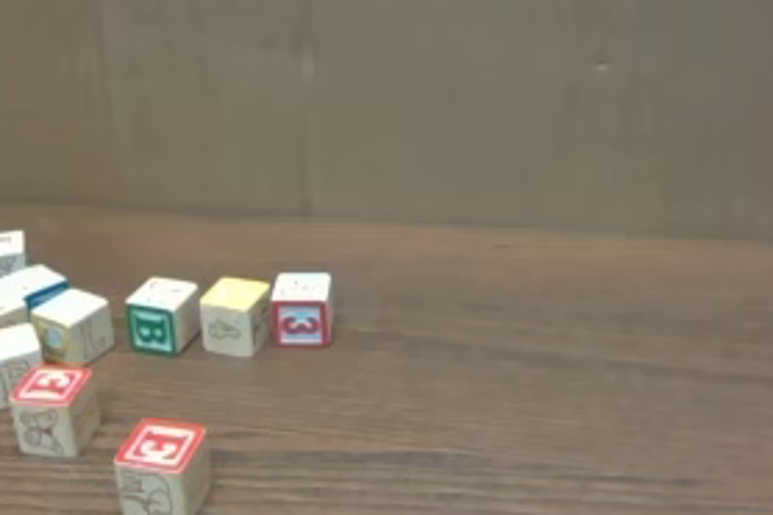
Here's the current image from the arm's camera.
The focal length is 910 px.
Q: Which direction should a lid resting on the green-faced cube seen at (162,304) be shifted in the image to cover the red-faced cube seen at (304,288) instead, left or right?
A: right
Q: A pointer held at the green-faced cube seen at (162,304) should indicate the red-faced cube seen at (304,288). Which way in the image does it aim horizontally, left or right?
A: right
